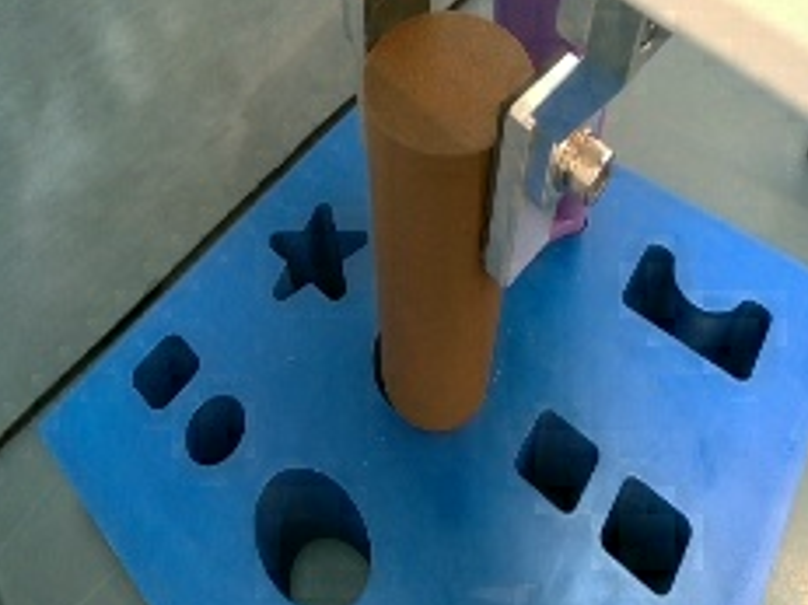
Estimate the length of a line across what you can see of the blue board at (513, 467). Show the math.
Real size ≈ 25.9 cm
Edges: (77, 381), (784, 521)
Size in the image = √((784 − 77)² + (521 − 381)²) = 721 px
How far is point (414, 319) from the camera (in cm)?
15.3
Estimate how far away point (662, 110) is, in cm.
35.5
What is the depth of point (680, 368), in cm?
20.3
